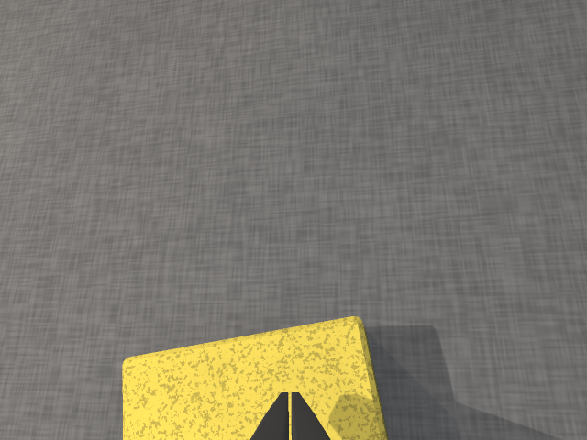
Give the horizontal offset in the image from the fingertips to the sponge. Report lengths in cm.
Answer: Left 1.5 cm.
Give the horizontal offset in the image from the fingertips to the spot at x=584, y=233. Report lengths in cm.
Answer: Right 13.6 cm.
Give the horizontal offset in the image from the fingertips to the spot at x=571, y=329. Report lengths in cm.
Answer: Right 12.2 cm.
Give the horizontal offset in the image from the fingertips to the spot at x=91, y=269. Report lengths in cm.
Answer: Left 11.1 cm.
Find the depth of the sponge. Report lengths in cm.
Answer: Approx. 17.2 cm.
